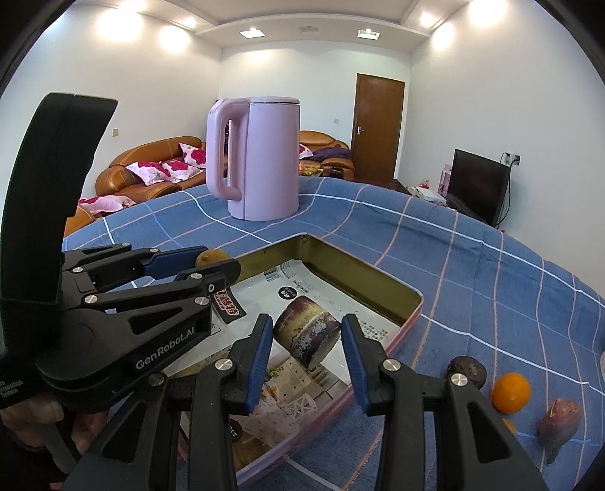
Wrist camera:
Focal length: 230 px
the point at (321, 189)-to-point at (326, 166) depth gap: 259cm
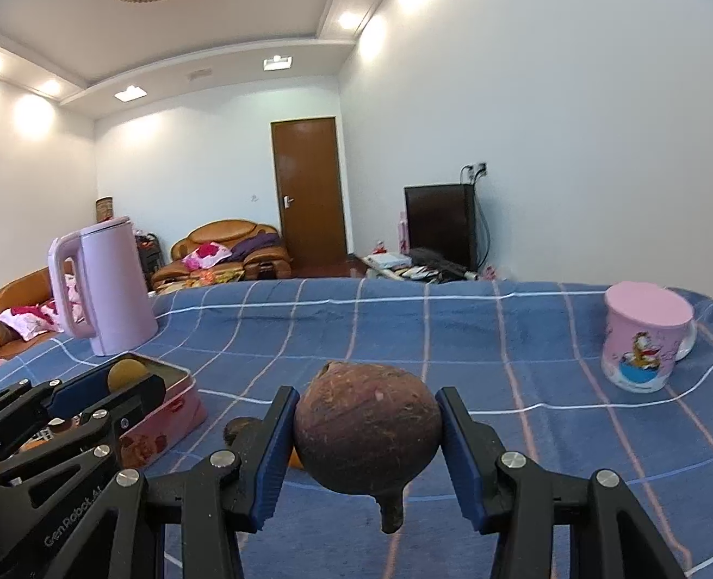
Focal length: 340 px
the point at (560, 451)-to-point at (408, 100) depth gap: 202cm
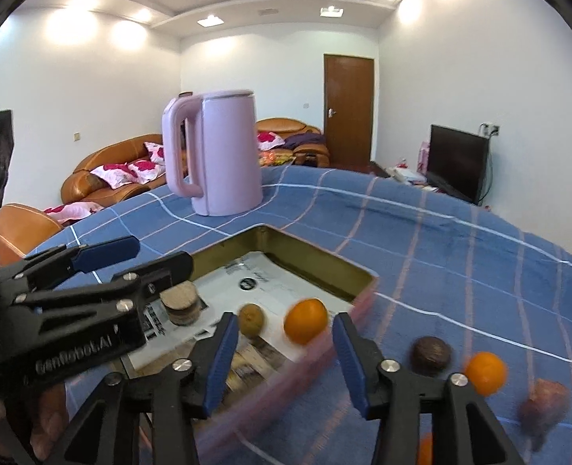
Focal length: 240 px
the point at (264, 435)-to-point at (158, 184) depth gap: 195cm
